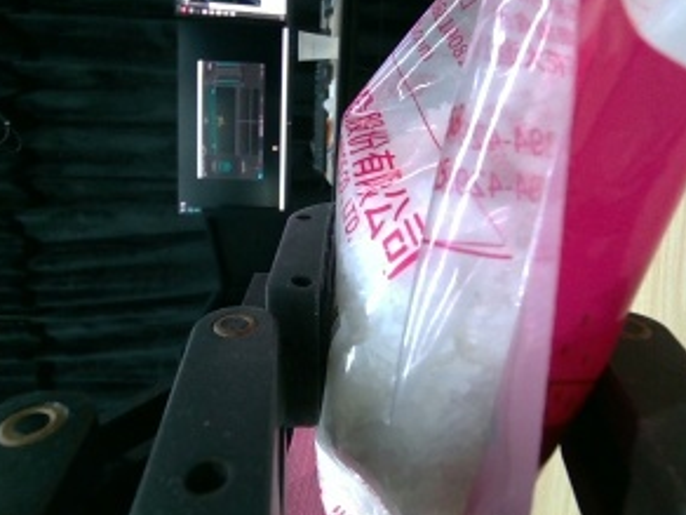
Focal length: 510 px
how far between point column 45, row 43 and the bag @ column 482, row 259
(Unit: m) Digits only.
2.18
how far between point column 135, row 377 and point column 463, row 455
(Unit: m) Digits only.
2.23
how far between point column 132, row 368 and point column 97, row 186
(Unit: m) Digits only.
0.72
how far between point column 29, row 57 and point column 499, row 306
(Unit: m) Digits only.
2.21
